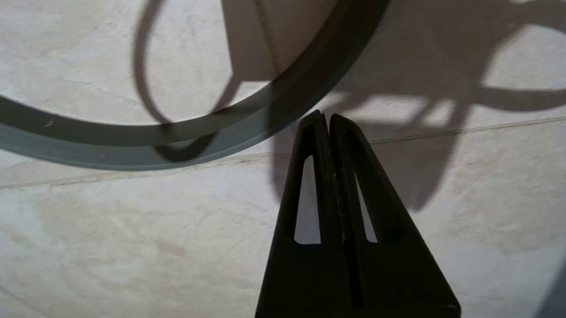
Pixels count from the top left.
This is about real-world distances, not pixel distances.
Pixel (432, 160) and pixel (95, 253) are 0.259 meters apart.
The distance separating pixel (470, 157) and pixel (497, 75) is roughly 0.057 meters.
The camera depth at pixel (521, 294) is 0.336 meters.
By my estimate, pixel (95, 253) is 0.305 meters from the camera.
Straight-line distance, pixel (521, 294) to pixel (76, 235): 0.376 meters.
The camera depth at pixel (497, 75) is 0.170 meters.
